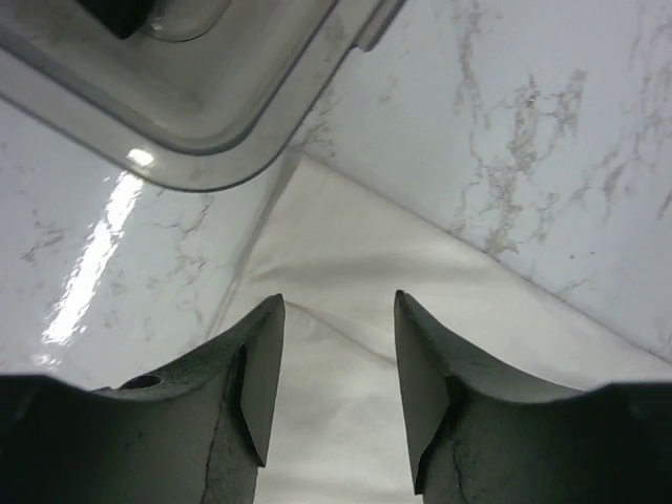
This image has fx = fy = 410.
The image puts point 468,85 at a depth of 285 mm.
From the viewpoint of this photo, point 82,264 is 231 mm away.
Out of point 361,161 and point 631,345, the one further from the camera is point 631,345.
